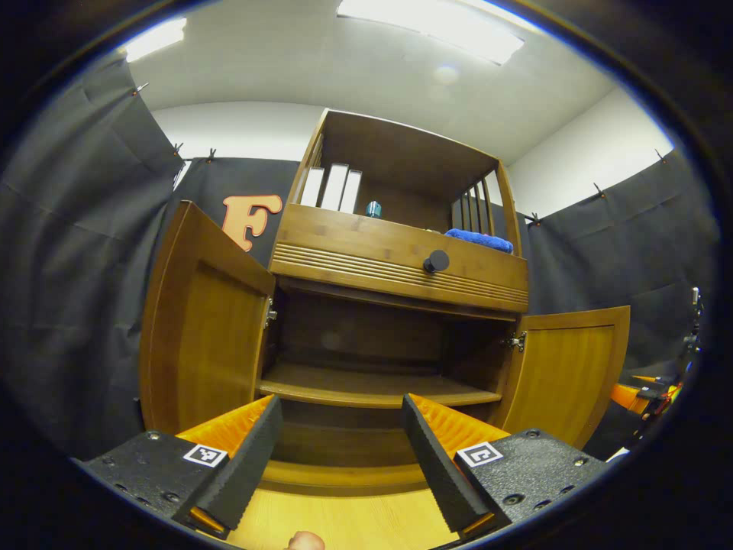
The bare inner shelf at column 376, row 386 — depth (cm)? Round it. about 50cm
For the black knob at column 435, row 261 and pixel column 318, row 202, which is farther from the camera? pixel column 318, row 202
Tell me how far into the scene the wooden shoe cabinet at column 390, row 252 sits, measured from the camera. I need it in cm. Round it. about 41cm
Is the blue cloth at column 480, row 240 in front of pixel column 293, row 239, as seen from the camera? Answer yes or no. no
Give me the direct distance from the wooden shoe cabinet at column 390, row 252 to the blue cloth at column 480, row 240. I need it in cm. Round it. about 21cm
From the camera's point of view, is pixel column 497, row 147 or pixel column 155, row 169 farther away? pixel column 497, row 147
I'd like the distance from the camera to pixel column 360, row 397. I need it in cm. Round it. about 39cm
